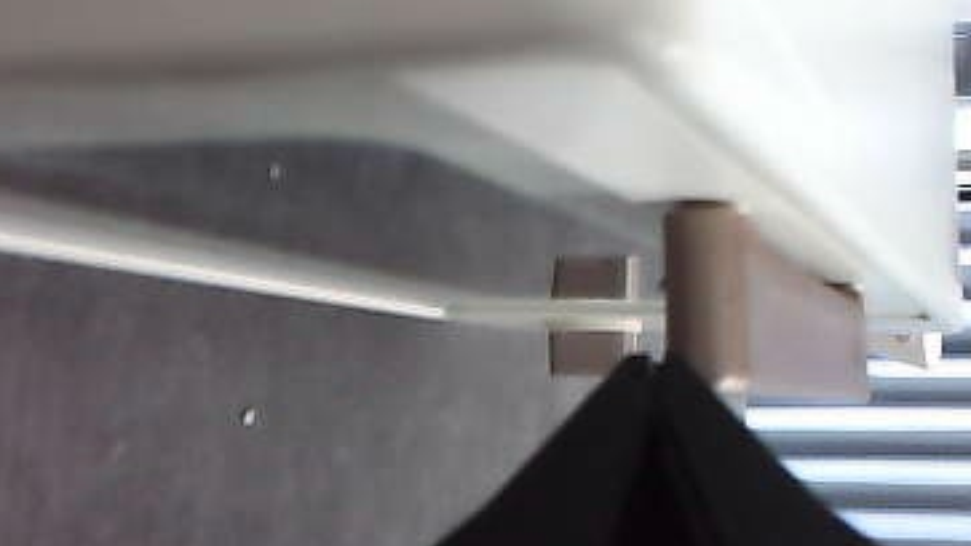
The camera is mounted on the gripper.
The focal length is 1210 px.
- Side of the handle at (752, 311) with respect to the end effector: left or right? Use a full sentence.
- The lateral correction needed for the handle at (752, 311) is to the right.
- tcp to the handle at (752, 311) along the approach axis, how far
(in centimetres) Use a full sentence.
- Along the gripper's pointing direction, the handle at (752, 311) lies ahead of the fingertips by 5.2 centimetres.
